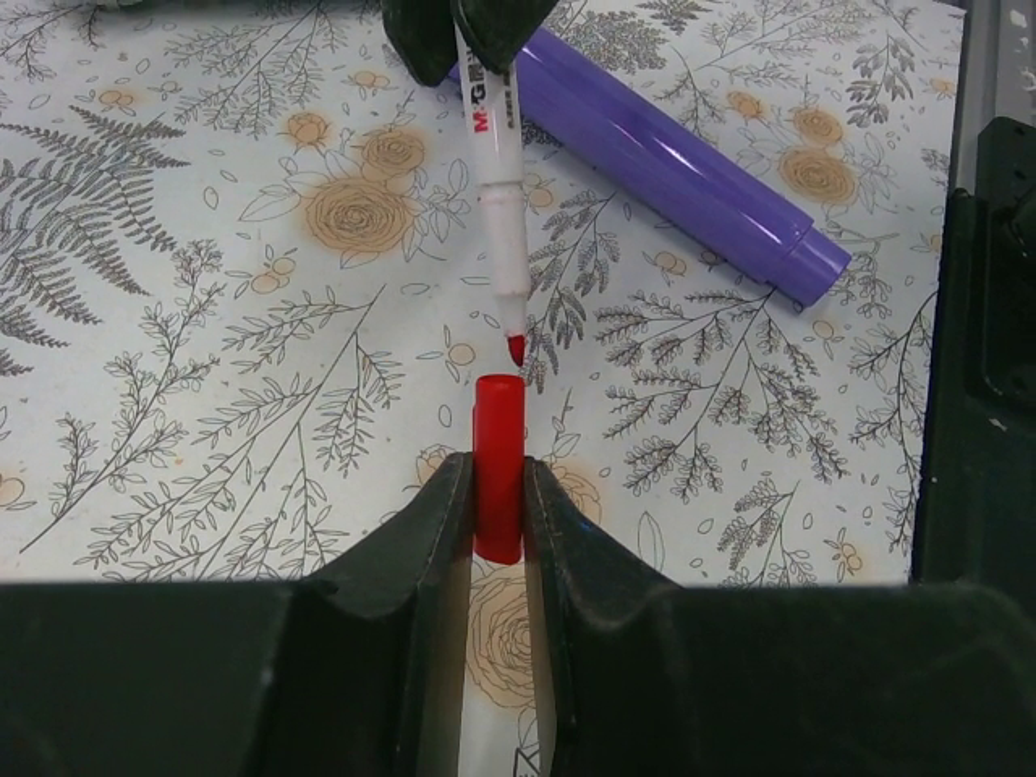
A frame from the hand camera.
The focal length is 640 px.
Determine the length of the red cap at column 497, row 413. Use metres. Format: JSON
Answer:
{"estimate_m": 0.043}
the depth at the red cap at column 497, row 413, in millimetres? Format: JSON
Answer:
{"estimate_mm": 135}
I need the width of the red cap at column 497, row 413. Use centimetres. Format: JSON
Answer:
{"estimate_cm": 1.0}
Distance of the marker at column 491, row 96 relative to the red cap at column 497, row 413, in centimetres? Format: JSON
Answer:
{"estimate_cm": 6.1}
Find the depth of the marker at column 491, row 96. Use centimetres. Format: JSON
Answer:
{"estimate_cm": 11.1}
